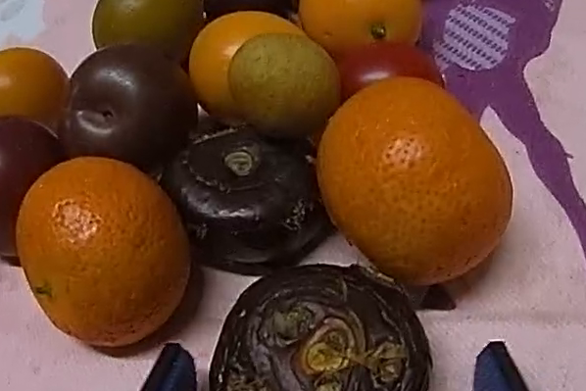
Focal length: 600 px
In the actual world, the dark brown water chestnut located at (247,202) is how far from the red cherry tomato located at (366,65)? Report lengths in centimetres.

4.8

